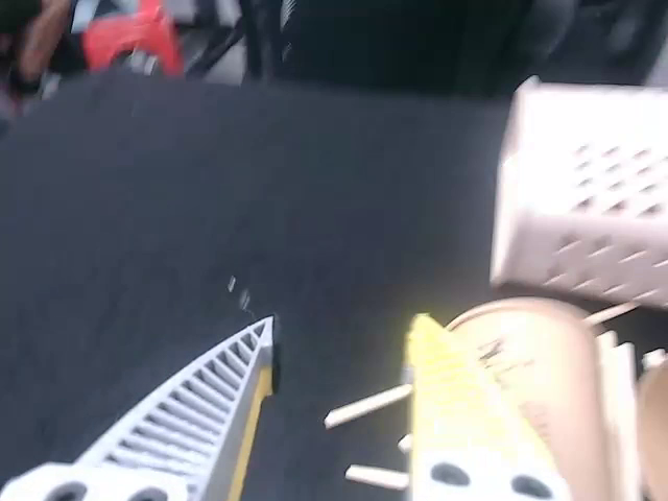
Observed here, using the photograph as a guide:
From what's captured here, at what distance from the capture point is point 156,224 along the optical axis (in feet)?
1.201

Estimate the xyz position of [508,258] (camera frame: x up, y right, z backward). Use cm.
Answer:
(-0.8, 10.4, -26.4)

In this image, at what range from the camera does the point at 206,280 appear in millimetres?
320

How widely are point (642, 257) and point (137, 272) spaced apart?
0.300 m

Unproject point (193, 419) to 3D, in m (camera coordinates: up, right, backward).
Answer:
(-0.032, -0.024, -0.088)

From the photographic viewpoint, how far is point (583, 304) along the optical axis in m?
0.267

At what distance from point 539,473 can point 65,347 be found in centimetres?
29.3

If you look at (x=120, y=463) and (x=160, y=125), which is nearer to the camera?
(x=120, y=463)

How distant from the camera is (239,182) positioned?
0.394m

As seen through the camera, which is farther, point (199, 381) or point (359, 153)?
point (359, 153)

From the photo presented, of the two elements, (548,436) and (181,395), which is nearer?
(181,395)

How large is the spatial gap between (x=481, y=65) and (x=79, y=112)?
531mm

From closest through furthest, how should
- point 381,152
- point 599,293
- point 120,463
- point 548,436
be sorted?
1. point 120,463
2. point 548,436
3. point 599,293
4. point 381,152

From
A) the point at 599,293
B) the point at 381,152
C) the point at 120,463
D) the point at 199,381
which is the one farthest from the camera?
the point at 381,152

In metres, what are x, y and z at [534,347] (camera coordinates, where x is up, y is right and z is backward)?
(-0.040, 0.083, -0.185)

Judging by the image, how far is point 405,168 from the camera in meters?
0.387

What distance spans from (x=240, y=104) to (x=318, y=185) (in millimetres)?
159

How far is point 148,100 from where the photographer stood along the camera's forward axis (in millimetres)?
508

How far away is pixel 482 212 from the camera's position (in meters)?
0.343

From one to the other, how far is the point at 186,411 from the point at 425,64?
27.40 inches

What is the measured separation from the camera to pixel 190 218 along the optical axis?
0.367m

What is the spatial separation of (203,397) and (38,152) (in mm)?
451

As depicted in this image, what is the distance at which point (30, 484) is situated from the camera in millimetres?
68
